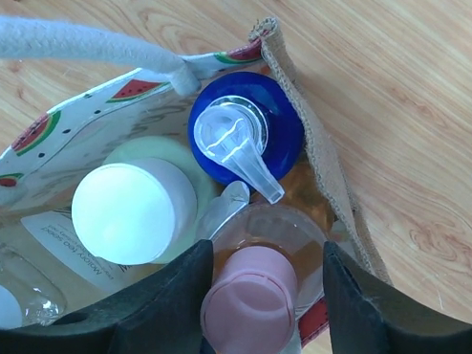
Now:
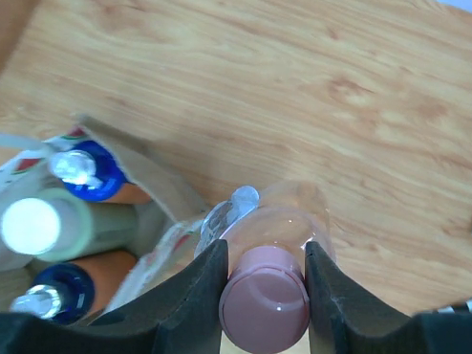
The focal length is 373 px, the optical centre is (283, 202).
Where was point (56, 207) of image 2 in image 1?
[177, 194]
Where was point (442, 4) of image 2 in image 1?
out of view
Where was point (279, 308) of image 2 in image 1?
moved
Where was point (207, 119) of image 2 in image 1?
[400, 67]
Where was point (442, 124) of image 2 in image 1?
out of view
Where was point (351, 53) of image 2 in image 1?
out of view
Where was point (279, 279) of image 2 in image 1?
moved
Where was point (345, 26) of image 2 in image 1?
out of view
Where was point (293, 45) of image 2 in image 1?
out of view
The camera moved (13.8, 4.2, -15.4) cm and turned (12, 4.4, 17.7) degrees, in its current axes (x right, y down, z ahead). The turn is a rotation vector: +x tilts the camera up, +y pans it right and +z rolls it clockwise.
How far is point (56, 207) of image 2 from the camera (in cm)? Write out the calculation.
Same point in image 1: (177, 194)
Lens distortion: small
With the camera's turn undone = (177, 194) rotated by (-12, -4.4, -17.7) degrees = (157, 312)
Disparity in y = 312 - 207 = 105 px
Pixels from centre = 312 - 202 = 110 px
Depth = (focal length · move down - pixels from centre · move ahead) / disparity = (373 · 4.2 - 110 · (-15.4)) / 105 = (1566.6 - (-1694)) / 105 = 3260.6 / 105 = 31.1 cm
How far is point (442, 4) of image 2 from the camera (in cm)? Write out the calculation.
Same point in image 1: out of view, so can't triangulate
Estimated depth ≈ 48.5 cm
